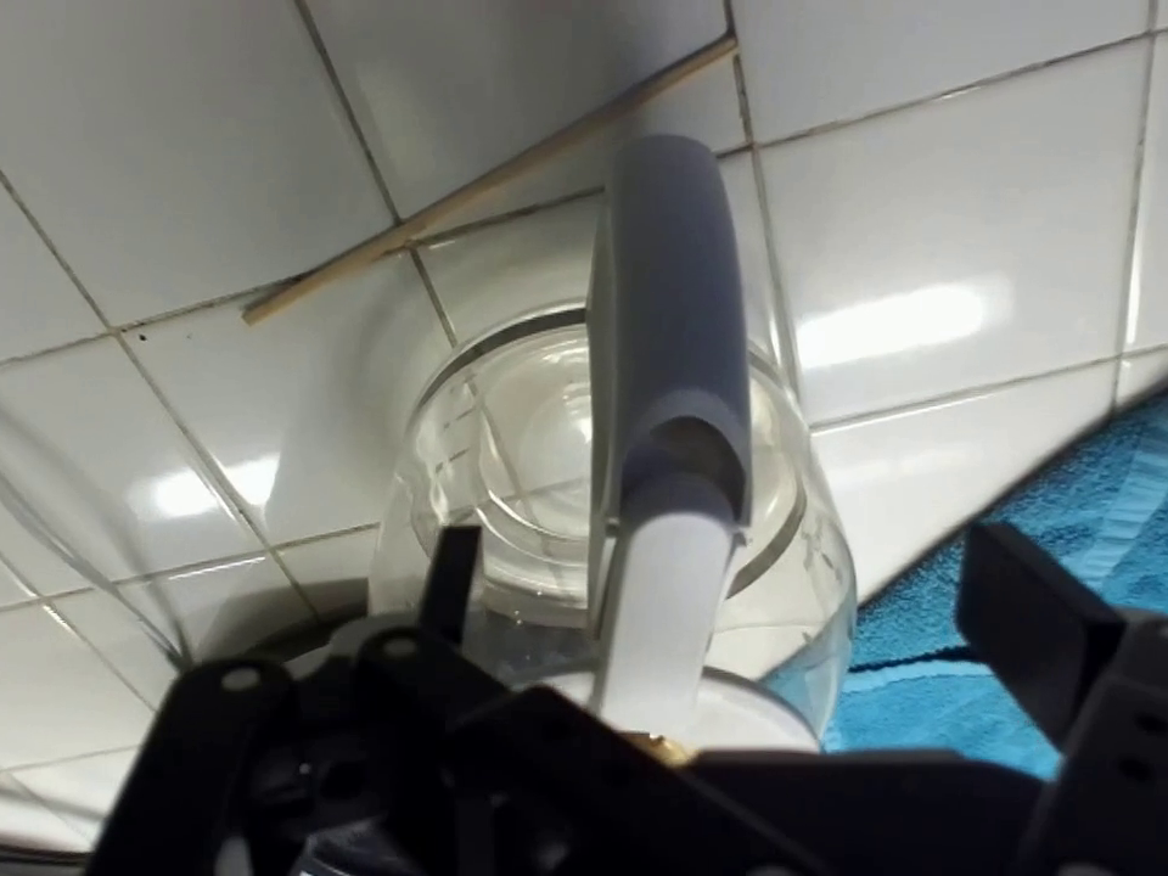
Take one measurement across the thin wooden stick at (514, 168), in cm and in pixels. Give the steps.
Actual size ~ 18.1 cm
Edge pixels: (245, 322), (736, 42)
Apparent size = sqrt((736 - 245)**2 + (322 - 42)**2) = 565 px
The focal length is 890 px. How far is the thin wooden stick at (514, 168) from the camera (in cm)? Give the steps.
Distance from the camera = focal length * actual size / apparent size = 890 * 18.1 / 565 = 28.5 cm
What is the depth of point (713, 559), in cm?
16.8
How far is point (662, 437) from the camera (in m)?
0.168
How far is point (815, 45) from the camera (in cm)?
24.7
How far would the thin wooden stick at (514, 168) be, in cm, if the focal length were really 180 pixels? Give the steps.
Distance from the camera = focal length * actual size / apparent size = 180 * 18.1 / 565 = 5.8 cm
